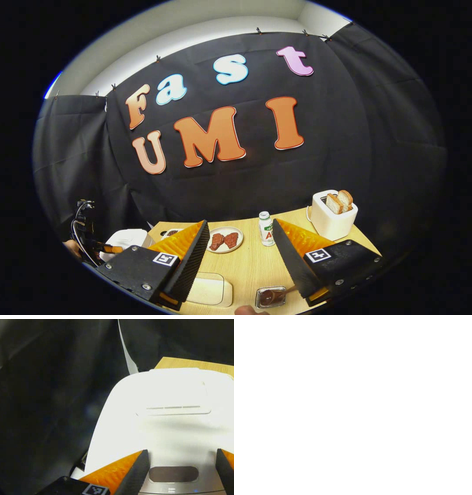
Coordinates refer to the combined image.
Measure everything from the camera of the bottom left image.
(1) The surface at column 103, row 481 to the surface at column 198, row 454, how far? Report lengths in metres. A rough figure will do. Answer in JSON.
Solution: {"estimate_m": 0.11}
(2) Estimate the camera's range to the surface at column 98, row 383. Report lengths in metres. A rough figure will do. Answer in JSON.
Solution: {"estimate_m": 0.92}
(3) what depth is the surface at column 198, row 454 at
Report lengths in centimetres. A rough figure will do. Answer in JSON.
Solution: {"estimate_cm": 15}
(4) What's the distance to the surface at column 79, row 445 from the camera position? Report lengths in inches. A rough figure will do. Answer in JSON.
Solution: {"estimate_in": 38}
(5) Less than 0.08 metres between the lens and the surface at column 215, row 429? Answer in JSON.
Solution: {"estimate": false}
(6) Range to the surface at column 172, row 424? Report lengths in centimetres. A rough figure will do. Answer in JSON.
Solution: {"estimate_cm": 18}
